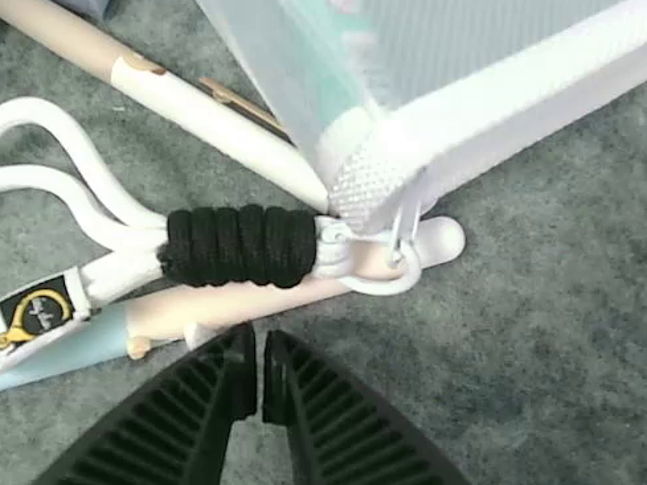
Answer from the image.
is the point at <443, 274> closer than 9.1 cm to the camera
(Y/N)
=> N
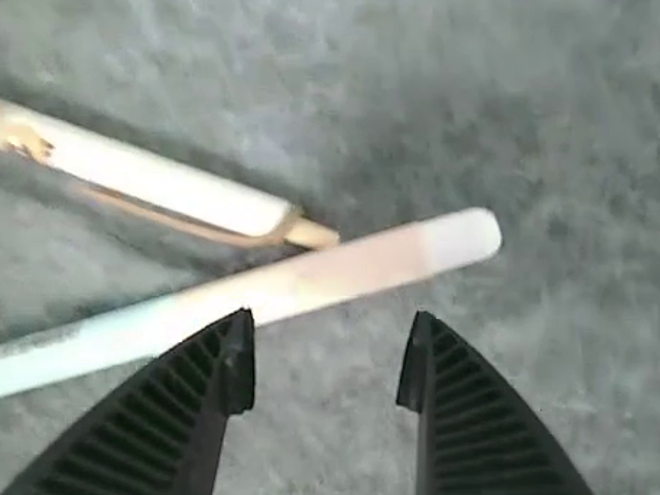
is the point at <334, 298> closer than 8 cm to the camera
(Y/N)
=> N
